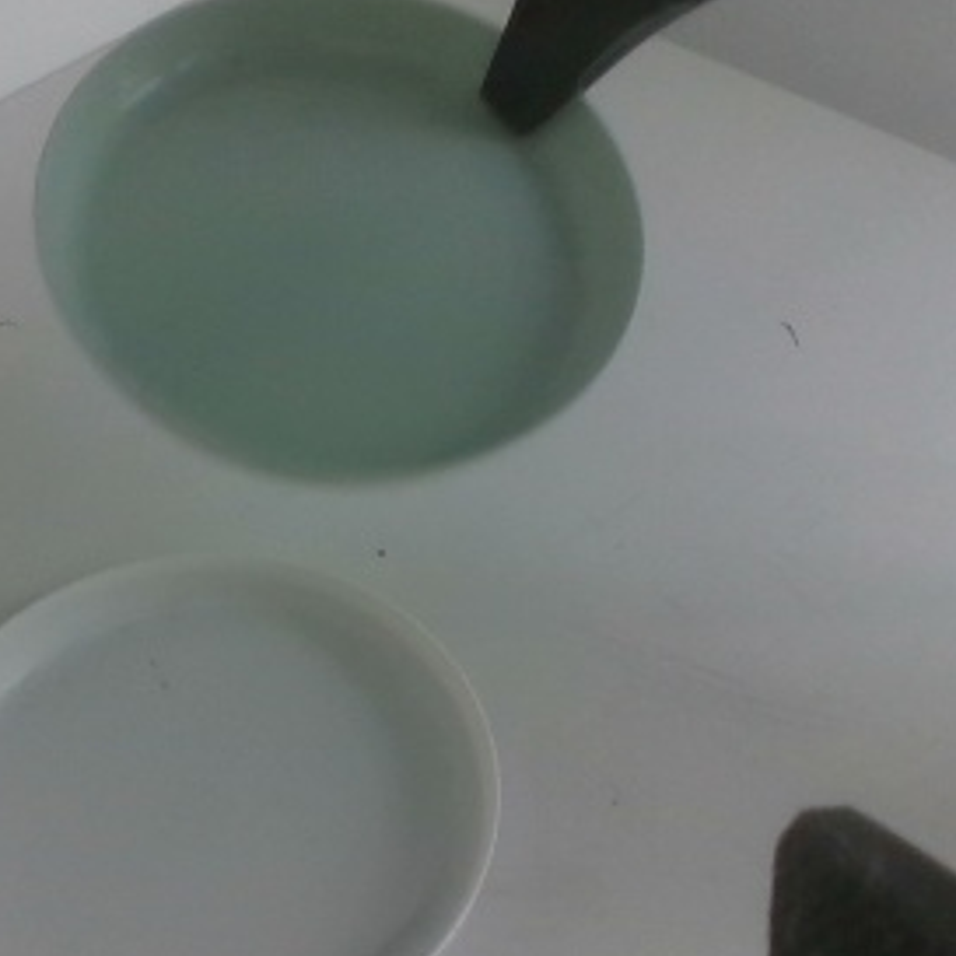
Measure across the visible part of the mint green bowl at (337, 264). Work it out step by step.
Actual span ≈ 17.6 cm
Edges: (40, 232), (639, 232)
Apparent span = 639 - 40 = 599 px
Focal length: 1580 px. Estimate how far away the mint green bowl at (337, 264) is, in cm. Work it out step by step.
Distance = focal length * actual span / apparent span = 1580 * 17.6 / 599 = 46.4 cm
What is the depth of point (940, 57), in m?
0.87
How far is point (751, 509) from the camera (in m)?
0.62
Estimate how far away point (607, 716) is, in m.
0.55
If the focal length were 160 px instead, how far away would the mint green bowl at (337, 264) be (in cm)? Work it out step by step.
Distance = focal length * actual span / apparent span = 160 * 17.6 / 599 = 4.7 cm
